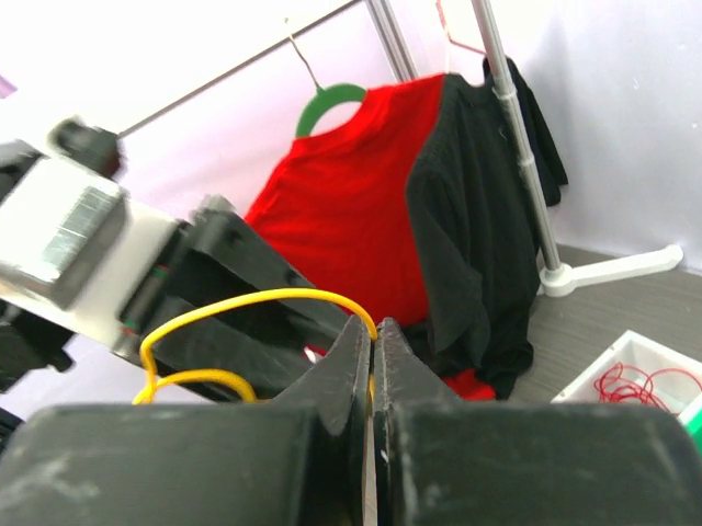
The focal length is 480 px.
Seen from the camera, which is farther off, the spot at pixel (241, 361) or the spot at pixel (36, 210)? Tell me briefly.
Looks like the spot at pixel (241, 361).

How far does the camera sit from the spot at pixel (671, 336)? Tell me briefly.
Roughly 61.6 cm from the viewpoint.

camera distance: the spot at pixel (240, 35) less than the spot at pixel (501, 79)?
no

Work out how far the spot at pixel (124, 388) is from the camera's viewpoint. Tell me briefly.
It's 77.0 cm away.

Determine whether the spot at pixel (45, 50) is positioned at a distance of less than 100 cm from the camera.
yes

